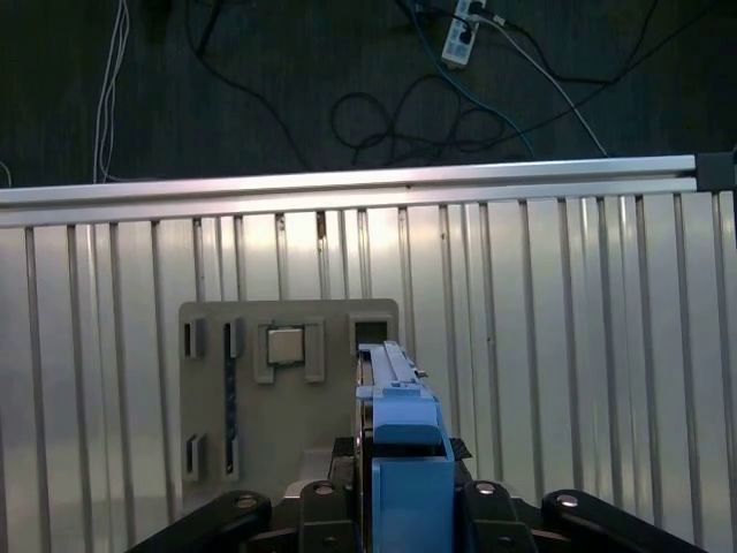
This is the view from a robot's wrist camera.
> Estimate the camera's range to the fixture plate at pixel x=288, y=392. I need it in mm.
431
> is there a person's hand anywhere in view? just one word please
no
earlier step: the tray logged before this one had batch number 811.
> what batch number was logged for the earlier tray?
batch 811
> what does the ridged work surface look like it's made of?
metal, probably aluminium
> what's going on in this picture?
a black robot gripper is holding a blue part above a ridged metal table, next to a grey plate with a small square piece in it.
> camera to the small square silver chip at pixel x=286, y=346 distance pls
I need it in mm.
422
